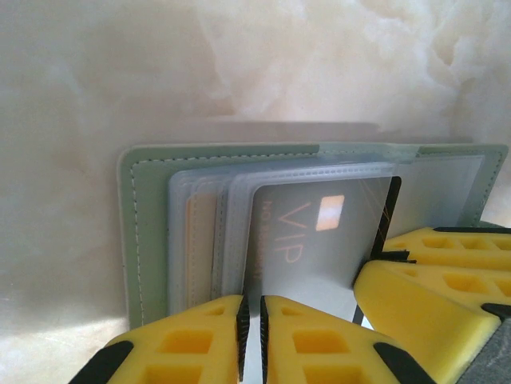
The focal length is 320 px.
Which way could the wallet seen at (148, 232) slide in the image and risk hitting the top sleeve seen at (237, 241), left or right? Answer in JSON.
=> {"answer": "right"}
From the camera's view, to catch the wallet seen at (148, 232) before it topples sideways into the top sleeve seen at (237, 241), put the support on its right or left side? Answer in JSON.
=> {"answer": "right"}
